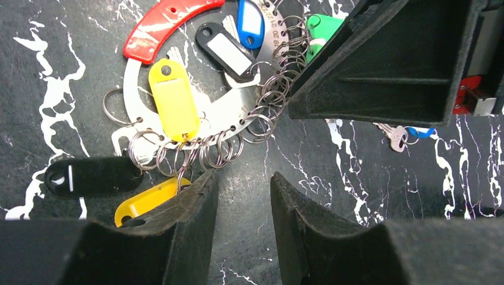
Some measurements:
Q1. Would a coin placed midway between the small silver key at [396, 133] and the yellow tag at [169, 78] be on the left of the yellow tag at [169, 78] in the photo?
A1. No

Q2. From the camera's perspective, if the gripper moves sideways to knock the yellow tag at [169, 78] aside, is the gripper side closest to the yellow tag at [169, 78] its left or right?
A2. Left

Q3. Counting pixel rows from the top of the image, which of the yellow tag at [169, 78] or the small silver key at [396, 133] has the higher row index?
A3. The small silver key

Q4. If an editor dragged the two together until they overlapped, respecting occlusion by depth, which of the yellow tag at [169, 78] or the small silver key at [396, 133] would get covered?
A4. The small silver key

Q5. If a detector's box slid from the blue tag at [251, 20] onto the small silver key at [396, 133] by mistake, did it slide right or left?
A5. Right

